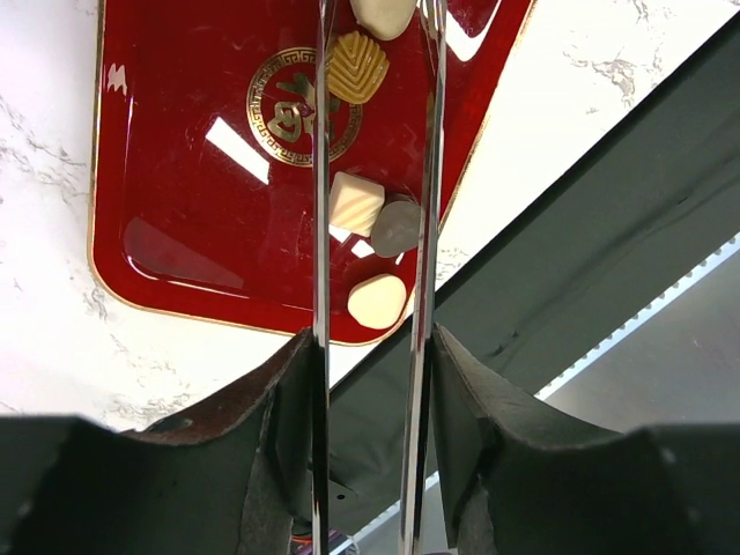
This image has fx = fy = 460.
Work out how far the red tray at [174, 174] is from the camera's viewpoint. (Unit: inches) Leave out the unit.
8.8
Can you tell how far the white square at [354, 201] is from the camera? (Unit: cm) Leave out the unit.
22.8
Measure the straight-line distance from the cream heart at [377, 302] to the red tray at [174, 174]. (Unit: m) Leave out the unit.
0.125
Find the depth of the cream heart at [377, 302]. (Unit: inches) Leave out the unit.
10.1
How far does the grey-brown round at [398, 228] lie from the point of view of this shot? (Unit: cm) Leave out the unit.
23.4
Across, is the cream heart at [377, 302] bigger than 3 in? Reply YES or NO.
NO
